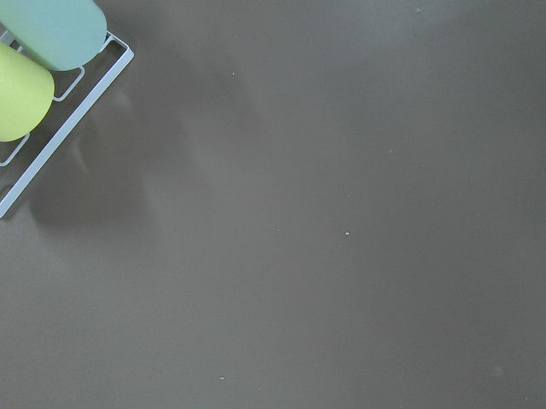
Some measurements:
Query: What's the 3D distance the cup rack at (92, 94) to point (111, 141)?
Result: roughly 5.2 cm
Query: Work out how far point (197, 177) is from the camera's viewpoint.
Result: roughly 40.4 cm
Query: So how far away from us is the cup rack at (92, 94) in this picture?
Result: roughly 41.1 cm
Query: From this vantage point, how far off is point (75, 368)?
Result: roughly 37.6 cm
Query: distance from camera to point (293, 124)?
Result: roughly 41.1 cm
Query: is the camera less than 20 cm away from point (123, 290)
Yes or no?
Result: no
